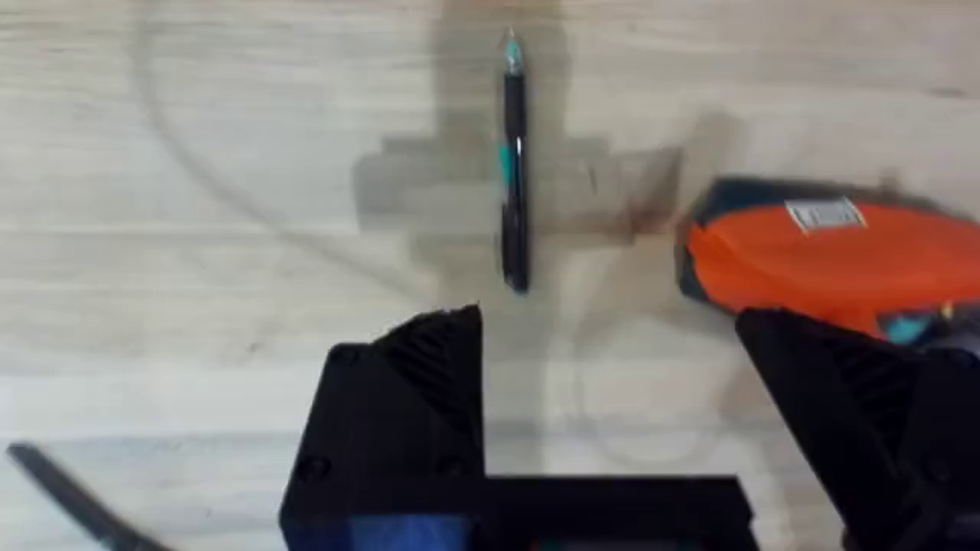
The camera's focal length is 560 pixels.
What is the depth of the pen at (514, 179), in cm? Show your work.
True size ~ 14.9 cm
Endpoints: (512, 29), (516, 291)
Size in the image = sqrt((516 - 512)**2 + (291 - 29)**2) = 262 px
Distance from the camera = focal length * true size / size in the image = 560 * 14.9 / 262 = 31.8 cm
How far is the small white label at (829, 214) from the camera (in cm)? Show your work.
True size ~ 3.8 cm
Endpoints: (793, 216), (860, 213)
Size in the image = sqrt((860 - 793)**2 + (216 - 213)**2) = 67 px
Distance from the camera = focal length * true size / size in the image = 560 * 3.8 / 67 = 31.8 cm
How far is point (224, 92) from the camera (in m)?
0.29
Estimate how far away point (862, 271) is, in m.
0.28
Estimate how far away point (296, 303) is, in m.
0.34
